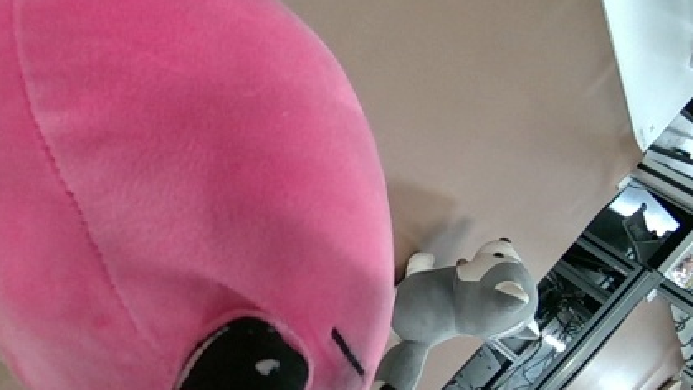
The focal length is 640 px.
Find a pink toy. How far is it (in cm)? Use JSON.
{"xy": [159, 184], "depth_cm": 15.1}
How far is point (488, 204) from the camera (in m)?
0.92
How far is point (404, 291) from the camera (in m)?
0.83
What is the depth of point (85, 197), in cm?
14.7
